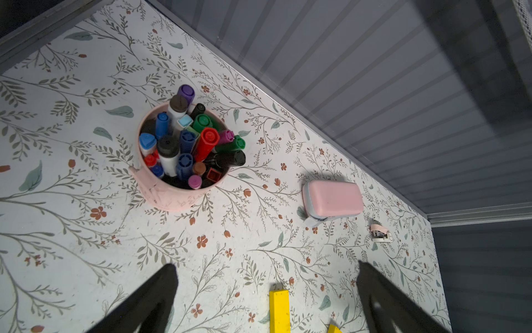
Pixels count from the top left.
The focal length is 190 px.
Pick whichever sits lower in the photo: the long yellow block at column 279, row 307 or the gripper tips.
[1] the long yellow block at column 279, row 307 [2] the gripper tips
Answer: 1
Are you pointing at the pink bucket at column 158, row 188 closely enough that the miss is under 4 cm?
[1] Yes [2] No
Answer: 2
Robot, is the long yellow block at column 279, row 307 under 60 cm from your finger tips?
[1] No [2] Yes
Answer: 2
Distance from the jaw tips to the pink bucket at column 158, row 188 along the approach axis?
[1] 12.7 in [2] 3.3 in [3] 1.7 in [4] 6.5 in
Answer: 2
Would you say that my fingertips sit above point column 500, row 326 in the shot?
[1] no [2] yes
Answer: 2
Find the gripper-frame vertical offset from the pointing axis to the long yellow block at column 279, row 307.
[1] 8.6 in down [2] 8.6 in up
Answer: 1
